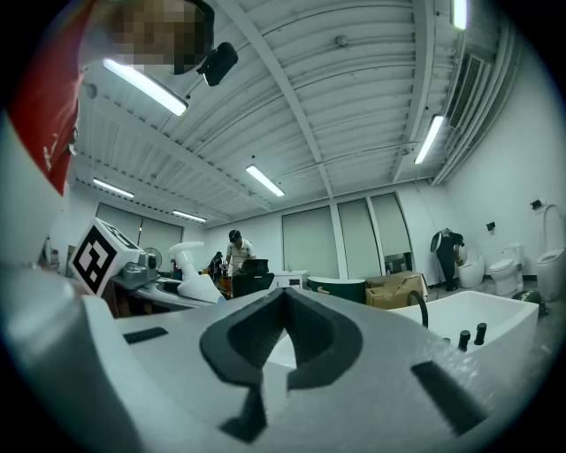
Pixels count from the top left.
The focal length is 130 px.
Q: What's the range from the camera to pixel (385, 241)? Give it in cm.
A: 290.0 cm.
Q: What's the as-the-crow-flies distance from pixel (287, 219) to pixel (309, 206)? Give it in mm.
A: 832 mm.
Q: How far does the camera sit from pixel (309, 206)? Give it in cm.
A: 402.7 cm.
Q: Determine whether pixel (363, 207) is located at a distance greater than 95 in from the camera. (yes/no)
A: Yes.
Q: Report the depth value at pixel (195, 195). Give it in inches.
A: 137.0 in.
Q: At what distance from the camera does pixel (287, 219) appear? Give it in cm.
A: 431.2 cm.
